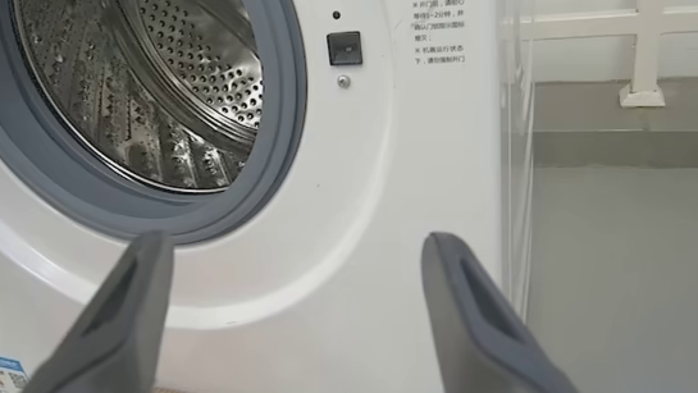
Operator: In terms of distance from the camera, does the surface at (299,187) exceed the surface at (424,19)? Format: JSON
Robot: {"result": true}
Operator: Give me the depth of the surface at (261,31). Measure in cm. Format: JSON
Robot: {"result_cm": 39.4}
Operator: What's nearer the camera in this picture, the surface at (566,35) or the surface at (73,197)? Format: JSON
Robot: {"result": "surface at (73,197)"}
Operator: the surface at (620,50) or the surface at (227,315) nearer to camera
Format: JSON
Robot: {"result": "surface at (227,315)"}
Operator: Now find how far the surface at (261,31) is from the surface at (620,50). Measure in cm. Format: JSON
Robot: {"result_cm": 91.7}
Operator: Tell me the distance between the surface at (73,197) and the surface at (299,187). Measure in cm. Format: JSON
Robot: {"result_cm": 21.1}
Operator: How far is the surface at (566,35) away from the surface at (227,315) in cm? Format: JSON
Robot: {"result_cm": 82.4}
